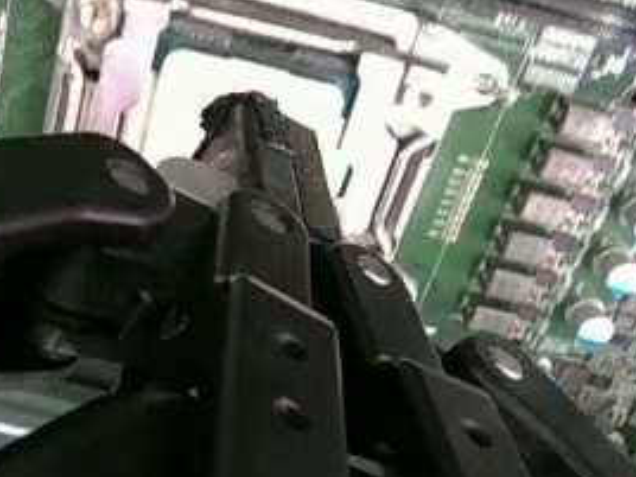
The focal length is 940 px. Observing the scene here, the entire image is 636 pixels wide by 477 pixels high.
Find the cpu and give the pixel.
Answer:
[191,88]

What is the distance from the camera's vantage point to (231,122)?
0.159 meters

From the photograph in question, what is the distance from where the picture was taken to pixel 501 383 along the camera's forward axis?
0.405ft

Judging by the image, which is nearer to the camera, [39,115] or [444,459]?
[444,459]

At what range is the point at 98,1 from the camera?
0.186 meters

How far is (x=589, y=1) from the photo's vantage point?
195mm

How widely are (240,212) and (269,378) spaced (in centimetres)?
3.7

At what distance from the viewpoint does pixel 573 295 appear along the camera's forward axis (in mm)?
234

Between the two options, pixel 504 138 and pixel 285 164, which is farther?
pixel 504 138

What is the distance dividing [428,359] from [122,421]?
0.044 m

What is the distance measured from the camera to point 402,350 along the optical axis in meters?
0.115

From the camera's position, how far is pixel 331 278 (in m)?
0.128

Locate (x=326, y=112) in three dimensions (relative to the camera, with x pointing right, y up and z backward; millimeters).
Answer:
(1, 27, -200)

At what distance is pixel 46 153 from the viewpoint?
0.358 feet

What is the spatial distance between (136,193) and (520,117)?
119 mm

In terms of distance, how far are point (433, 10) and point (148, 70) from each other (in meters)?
0.060

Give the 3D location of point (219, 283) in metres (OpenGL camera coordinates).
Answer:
(-0.011, -0.005, -0.103)
